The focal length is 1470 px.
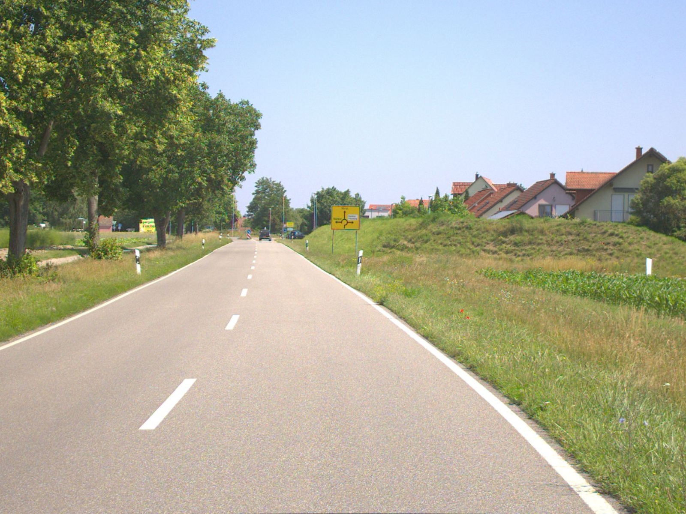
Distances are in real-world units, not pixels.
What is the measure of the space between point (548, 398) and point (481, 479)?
3.31 meters

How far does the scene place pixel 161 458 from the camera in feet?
32.7

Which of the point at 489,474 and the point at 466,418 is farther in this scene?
the point at 466,418

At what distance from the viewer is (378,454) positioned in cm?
1019

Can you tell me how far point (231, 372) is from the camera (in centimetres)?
1615

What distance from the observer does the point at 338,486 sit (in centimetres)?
885

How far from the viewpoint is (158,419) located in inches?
474

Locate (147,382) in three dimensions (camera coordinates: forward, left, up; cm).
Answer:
(1526, 203, -129)

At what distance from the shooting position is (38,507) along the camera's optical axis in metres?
8.26

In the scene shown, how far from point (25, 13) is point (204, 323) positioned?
46.4 feet

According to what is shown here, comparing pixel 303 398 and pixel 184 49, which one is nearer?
pixel 303 398

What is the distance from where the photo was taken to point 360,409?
1276cm

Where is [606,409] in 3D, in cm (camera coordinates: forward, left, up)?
(1153, -207, -119)

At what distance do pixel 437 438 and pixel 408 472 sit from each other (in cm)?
153

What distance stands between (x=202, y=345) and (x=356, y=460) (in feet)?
33.2

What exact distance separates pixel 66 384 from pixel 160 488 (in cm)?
647

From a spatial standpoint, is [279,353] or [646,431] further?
[279,353]

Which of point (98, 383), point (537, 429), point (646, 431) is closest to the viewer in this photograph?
point (646, 431)

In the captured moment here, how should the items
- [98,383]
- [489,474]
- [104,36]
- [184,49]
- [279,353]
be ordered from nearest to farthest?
[489,474] → [98,383] → [279,353] → [104,36] → [184,49]

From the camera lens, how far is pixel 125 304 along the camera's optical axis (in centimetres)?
3106

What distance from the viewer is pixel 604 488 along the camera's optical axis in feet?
28.4

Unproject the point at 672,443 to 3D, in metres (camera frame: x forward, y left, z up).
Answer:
(9.72, -2.19, -1.23)

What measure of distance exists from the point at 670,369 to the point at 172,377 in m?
5.20
